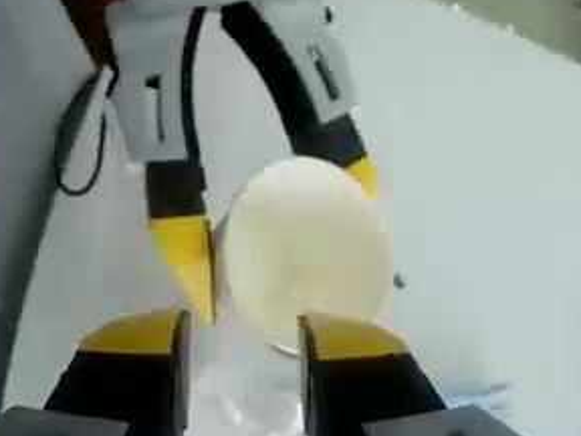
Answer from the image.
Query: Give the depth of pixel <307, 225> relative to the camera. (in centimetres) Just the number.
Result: 15.5
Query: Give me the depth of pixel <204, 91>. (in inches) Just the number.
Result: 15.5
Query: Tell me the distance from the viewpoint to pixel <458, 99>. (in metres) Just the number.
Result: 0.501
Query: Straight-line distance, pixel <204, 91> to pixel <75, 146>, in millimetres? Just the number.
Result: 135
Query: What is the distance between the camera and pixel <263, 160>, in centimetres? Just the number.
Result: 38.3
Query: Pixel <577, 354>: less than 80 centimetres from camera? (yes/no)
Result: yes
